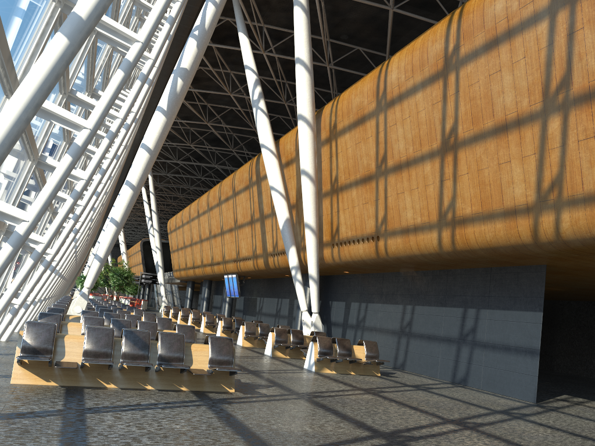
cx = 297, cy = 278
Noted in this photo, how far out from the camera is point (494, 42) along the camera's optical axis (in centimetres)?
968

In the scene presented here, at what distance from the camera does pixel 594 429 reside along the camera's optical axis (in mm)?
8556

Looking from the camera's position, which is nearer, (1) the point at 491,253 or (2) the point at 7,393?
(2) the point at 7,393

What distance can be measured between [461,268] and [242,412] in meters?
8.76

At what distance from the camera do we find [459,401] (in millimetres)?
10149

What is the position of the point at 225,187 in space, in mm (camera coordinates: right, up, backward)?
(-3810, 4812, -26983)

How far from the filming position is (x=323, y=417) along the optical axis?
714 cm

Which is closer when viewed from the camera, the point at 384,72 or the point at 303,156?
the point at 384,72

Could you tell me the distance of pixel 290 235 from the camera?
18.8 meters

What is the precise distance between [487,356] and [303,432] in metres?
7.86

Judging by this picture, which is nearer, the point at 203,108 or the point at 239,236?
the point at 239,236

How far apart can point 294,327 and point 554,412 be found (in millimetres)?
12647

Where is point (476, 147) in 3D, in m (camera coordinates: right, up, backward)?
(3.65, 2.68, -10.43)

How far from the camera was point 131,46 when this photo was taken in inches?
217

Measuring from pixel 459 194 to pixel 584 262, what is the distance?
2.82 meters

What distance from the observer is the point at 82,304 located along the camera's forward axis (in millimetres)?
14797

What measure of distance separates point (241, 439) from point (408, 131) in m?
9.27

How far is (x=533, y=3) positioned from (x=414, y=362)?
31.4 ft

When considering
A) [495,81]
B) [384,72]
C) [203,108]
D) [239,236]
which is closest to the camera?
[495,81]

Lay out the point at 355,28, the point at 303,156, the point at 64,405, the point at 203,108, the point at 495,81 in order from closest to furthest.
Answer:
1. the point at 64,405
2. the point at 495,81
3. the point at 303,156
4. the point at 355,28
5. the point at 203,108

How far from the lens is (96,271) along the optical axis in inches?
580

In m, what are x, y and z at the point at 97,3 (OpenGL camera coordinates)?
(-1.09, 1.50, -2.79)

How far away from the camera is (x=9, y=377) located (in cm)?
760
